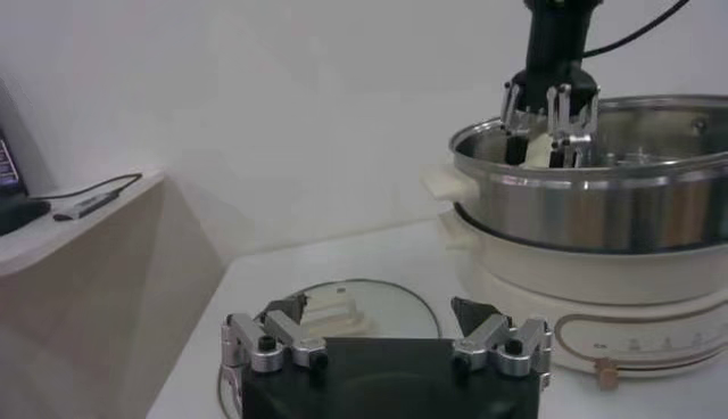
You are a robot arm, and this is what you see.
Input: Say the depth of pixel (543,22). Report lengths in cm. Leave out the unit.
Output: 32.2
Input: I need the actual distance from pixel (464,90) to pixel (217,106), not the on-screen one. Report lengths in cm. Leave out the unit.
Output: 43.9
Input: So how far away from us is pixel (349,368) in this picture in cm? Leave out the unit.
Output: 14.5
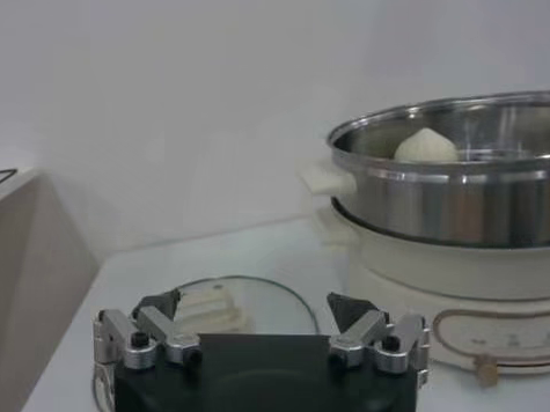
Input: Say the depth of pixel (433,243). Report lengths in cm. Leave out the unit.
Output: 34.0
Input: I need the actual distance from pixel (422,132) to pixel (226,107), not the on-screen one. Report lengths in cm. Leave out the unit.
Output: 33.6
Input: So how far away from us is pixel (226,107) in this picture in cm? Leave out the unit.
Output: 67.3
